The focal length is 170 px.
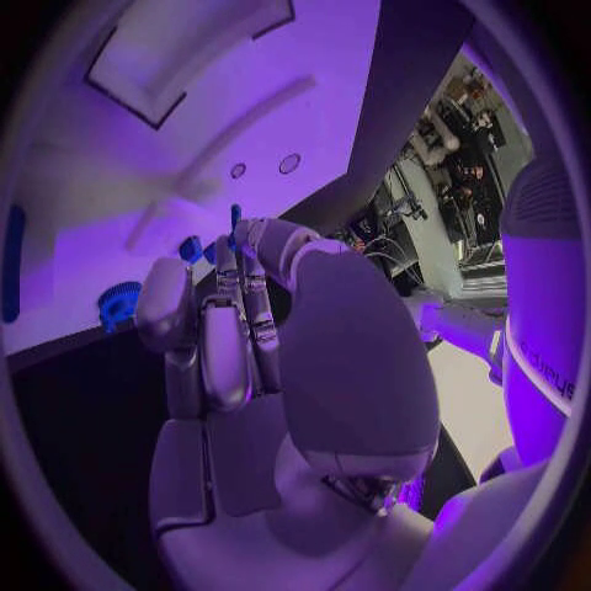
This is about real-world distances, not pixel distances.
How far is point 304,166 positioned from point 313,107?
6.3cm

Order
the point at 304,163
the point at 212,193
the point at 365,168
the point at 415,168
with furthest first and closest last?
1. the point at 415,168
2. the point at 365,168
3. the point at 304,163
4. the point at 212,193

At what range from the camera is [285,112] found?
0.09 meters

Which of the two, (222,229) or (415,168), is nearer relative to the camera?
(222,229)

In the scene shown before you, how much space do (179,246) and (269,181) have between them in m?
0.11

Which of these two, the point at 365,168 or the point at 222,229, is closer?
the point at 222,229

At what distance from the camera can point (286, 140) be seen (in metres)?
0.11

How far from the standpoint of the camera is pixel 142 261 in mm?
127

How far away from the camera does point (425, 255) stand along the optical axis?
2115 millimetres

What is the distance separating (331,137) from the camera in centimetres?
13.3

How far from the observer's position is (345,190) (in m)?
0.28

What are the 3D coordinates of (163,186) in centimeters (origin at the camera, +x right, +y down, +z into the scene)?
(-8.5, -5.8, 8.3)

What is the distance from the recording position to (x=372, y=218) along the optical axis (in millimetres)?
510

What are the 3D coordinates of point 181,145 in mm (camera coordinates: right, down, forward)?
(-64, -70, 70)

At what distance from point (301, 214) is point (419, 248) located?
2.77 m

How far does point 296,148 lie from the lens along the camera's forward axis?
12.4 centimetres

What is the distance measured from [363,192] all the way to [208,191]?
0.36 m

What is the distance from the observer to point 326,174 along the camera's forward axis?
19.7 centimetres

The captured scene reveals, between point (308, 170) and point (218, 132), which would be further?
point (308, 170)

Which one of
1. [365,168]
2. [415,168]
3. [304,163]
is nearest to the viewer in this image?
[304,163]

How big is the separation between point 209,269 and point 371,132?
291 mm

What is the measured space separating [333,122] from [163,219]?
0.16 meters

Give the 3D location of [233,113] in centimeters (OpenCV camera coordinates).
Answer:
(-3.3, -8.4, 7.2)
